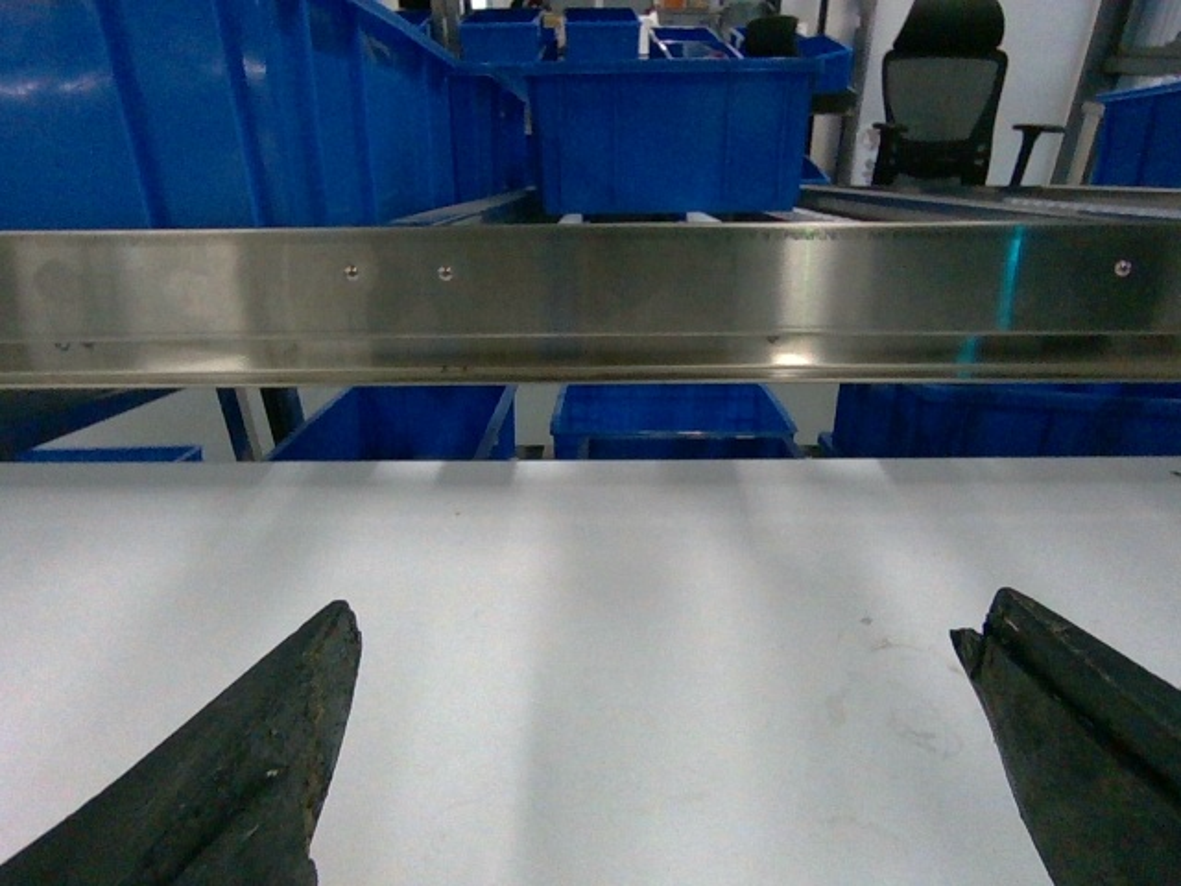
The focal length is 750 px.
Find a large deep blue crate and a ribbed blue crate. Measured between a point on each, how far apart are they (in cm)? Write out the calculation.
Large deep blue crate: at (596, 128), depth: about 90.6 cm
Ribbed blue crate: at (715, 414), depth: about 157.5 cm
Gap in the image plane: about 38.9 cm
Depth gap = 157.5 - 90.6 = 66.9 cm
Straight-line distance = sqrt(gap in the image plane^2 + depth gap^2) = sqrt(38.9^2 + 66.9^2) = 77.4 cm
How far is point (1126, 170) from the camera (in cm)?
122.8
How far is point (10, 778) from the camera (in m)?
0.33
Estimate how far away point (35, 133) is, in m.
0.45
